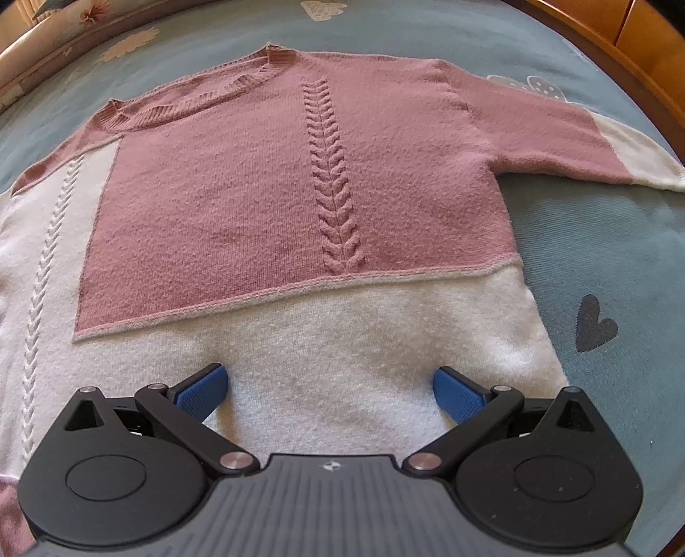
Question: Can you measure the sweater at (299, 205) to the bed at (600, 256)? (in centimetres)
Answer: 20.5 cm

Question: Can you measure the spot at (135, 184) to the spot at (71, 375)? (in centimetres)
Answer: 14.2 cm

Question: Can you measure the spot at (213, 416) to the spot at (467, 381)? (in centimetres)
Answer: 10.9 cm

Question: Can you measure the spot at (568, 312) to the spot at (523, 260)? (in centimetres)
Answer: 4.2 cm

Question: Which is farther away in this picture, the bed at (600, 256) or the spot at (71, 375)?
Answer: The bed at (600, 256)

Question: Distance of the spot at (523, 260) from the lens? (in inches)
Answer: 6.3 in

